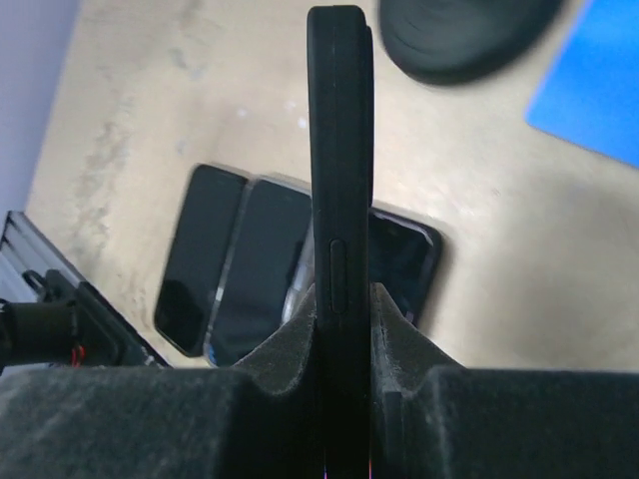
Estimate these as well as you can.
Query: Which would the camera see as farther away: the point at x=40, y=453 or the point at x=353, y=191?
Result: The point at x=353, y=191.
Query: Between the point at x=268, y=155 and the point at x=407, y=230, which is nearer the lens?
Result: The point at x=407, y=230.
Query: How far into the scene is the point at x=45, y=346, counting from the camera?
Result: ~442 millimeters.
